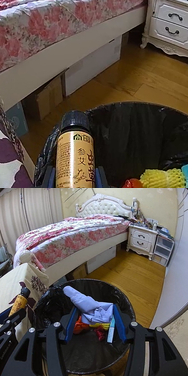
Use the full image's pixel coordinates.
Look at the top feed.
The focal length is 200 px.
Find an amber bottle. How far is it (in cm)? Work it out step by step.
Pixel: (73, 154)
Edges: (55, 165), (94, 165)
Span in pixels = 94 - 55 = 39 px
Physical span: about 2.3 cm
Distance = focal length * physical span / span in pixels = 200 * 2.3 / 39 = 11.8 cm
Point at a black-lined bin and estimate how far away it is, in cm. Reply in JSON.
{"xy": [139, 107], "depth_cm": 30.1}
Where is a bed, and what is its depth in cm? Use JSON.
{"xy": [27, 12], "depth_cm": 60.7}
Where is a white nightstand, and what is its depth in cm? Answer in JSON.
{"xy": [175, 22], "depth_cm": 133.5}
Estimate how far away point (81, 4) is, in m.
0.80
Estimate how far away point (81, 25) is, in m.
0.89
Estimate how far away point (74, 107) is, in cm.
113.0
